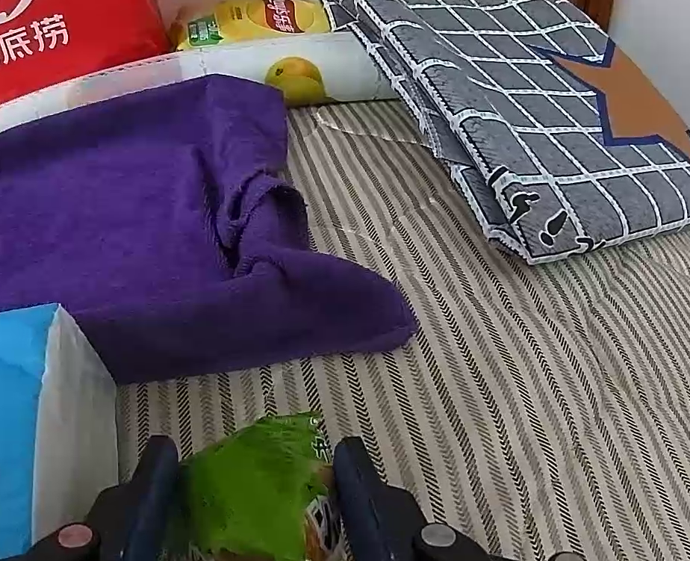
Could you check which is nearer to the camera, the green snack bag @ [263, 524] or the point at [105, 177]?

green snack bag @ [263, 524]

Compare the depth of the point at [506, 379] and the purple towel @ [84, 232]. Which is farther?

purple towel @ [84, 232]

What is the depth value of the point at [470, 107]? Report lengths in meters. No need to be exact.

0.23

